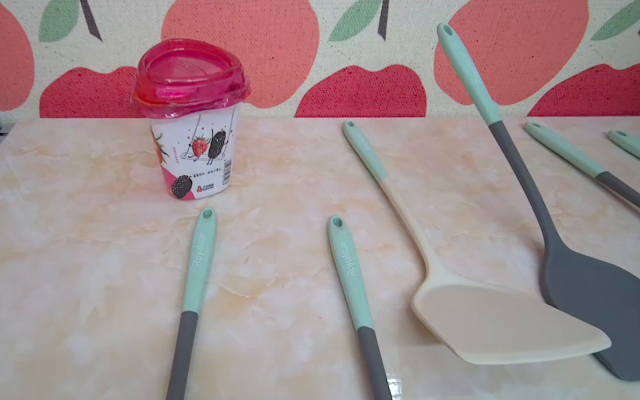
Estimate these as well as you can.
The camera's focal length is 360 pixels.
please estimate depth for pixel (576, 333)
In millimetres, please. 236 mm
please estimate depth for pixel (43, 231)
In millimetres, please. 269 mm
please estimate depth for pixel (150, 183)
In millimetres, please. 334 mm
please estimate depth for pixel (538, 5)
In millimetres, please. 496 mm
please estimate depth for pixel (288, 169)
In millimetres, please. 384 mm
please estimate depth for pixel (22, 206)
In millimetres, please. 285 mm
